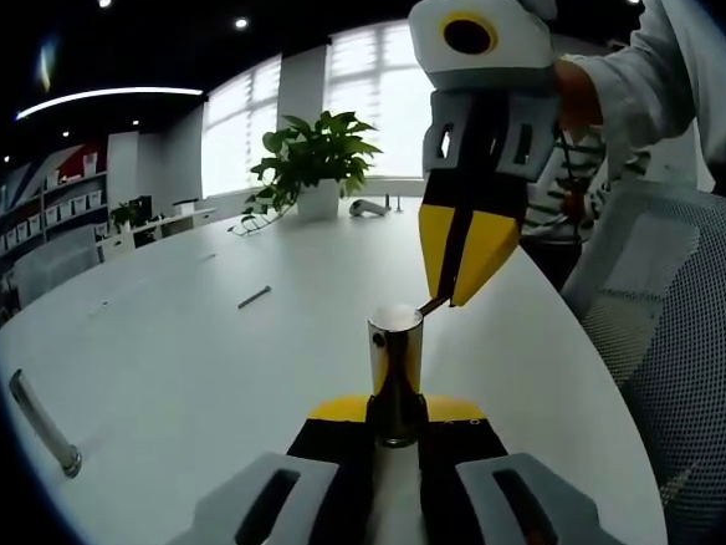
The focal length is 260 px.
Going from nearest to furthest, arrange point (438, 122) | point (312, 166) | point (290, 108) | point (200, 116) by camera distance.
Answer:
point (438, 122), point (312, 166), point (290, 108), point (200, 116)

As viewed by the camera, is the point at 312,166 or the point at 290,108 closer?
the point at 312,166

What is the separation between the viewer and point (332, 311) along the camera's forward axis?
0.768ft

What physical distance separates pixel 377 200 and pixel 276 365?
1398 mm

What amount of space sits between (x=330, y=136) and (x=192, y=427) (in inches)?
32.07

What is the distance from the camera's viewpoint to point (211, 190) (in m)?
3.507

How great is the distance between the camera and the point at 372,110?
227.0 centimetres

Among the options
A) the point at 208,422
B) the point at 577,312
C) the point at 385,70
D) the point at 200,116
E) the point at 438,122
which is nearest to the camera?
the point at 208,422

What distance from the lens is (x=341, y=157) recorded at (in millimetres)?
758

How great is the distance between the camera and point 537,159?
95 millimetres

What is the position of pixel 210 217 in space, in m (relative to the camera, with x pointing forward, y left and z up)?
(2.959, 2.001, 0.720)

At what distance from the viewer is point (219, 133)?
317.9 centimetres

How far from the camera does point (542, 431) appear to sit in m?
0.091

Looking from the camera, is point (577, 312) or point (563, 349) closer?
point (563, 349)

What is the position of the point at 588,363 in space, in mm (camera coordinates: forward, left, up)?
(126, -157, -65)

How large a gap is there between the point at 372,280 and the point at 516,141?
22.5 cm

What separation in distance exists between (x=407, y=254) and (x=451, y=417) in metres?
0.337

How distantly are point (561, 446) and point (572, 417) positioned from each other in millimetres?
23

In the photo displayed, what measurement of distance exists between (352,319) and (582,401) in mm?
186

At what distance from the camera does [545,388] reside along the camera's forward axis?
11.8 centimetres

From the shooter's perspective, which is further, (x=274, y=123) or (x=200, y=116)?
(x=200, y=116)

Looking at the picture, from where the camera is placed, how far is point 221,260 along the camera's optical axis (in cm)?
43.0

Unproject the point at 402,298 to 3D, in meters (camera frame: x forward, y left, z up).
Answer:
(0.255, -0.038, -0.025)
